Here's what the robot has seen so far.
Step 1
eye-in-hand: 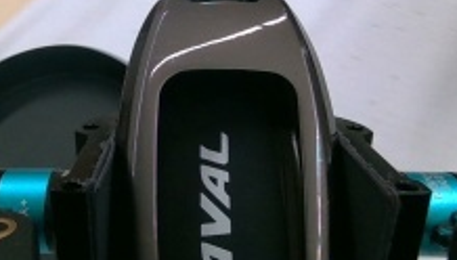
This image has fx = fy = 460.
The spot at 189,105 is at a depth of 8.5 centimetres.
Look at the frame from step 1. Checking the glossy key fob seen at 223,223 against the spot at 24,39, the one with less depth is the glossy key fob seen at 223,223.
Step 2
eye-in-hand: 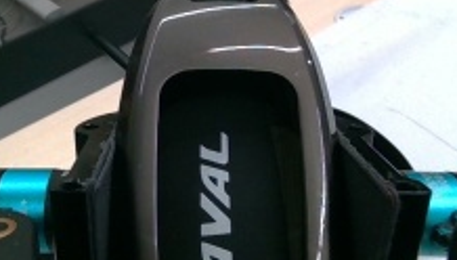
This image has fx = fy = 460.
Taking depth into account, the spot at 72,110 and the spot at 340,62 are 25.8 centimetres apart.
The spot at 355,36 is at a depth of 46.9 centimetres.
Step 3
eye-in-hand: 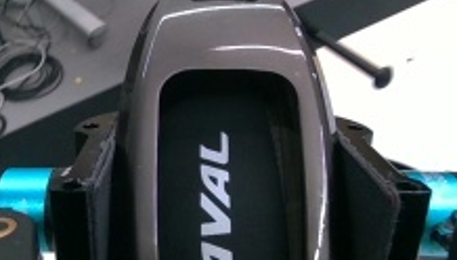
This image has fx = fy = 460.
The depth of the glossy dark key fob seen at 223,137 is 8.3 centimetres.
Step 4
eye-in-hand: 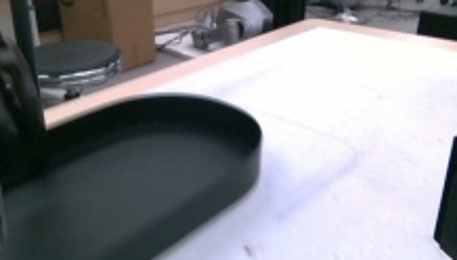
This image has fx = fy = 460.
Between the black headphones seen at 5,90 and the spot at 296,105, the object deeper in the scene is the spot at 296,105.
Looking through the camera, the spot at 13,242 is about 28.4 centimetres away.
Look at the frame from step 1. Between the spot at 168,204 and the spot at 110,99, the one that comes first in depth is the spot at 168,204.
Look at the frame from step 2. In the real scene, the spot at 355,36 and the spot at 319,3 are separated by 7.8 centimetres, point to point.
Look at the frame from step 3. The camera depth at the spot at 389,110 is 41.8 centimetres.
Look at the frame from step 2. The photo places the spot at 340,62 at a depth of 44.5 centimetres.
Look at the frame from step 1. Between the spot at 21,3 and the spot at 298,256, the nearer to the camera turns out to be the spot at 298,256.
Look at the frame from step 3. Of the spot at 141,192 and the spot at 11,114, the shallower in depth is the spot at 141,192.
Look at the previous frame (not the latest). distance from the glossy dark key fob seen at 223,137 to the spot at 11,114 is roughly 141.1 centimetres
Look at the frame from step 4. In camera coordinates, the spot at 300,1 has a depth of 224.3 centimetres.
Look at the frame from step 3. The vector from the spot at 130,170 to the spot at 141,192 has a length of 0.4 centimetres.
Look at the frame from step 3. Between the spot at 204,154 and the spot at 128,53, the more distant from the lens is the spot at 128,53.
